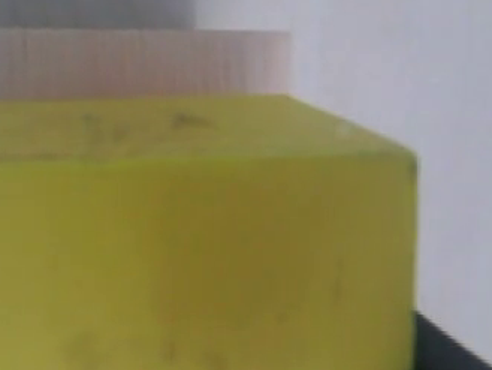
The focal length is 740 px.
(1) Would you say the end effector should go up or down, in its camera view, to point directly at the yellow cube?
Options: up | down
Solution: up
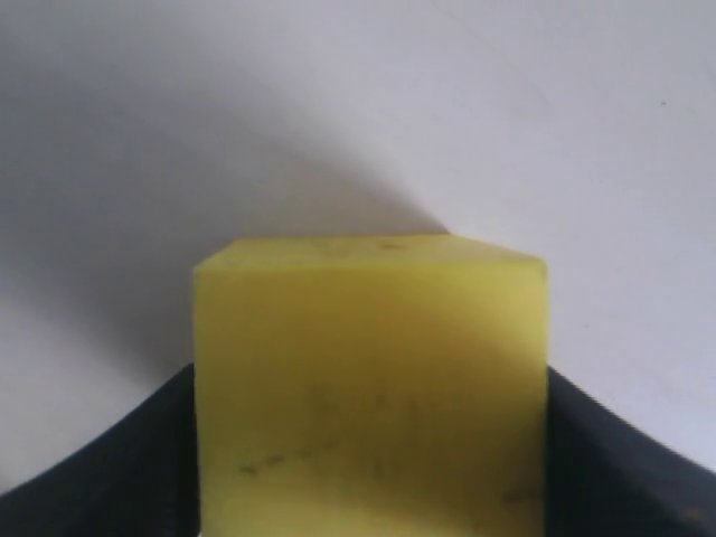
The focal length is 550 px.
(2) Would you say the end effector should go up or down, in its camera view, to point directly at the yellow cube?
Options: down | up
Solution: up
